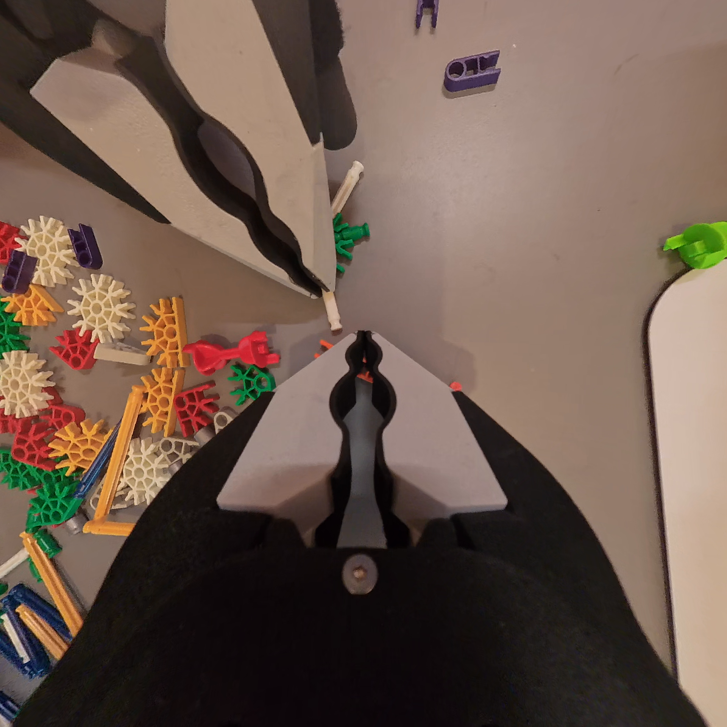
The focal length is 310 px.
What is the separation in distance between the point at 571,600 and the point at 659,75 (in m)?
0.204

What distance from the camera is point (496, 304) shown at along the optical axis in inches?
5.76

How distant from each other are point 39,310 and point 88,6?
0.530 ft

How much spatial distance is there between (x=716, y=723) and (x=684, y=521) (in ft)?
0.311

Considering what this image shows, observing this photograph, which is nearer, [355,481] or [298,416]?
[298,416]

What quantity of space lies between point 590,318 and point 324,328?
0.126 meters

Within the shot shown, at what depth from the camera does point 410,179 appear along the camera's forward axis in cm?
14.8

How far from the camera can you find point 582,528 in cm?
6.0

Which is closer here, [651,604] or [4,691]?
[651,604]

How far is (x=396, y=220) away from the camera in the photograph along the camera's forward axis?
0.150 m

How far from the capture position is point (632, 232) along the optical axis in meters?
0.136

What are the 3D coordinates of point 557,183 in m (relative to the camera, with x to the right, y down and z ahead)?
(0.089, -0.082, 0.139)

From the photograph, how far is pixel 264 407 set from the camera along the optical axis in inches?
3.46

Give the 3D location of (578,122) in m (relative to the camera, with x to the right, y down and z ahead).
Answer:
(0.096, -0.108, 0.136)

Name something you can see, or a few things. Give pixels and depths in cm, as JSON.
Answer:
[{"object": "purple clip", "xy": [472, 72], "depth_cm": 14.1}]

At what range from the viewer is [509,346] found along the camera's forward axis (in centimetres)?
14.7

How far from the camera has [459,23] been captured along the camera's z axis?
0.462 feet

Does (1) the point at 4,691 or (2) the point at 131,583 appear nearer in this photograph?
(2) the point at 131,583
